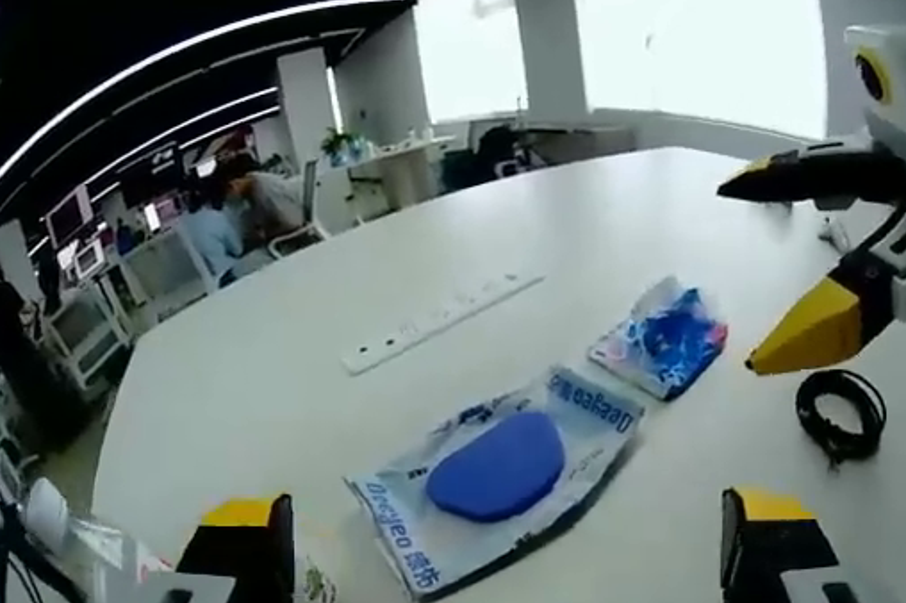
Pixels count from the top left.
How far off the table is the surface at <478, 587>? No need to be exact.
0 cm.
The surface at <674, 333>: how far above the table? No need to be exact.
2 cm.
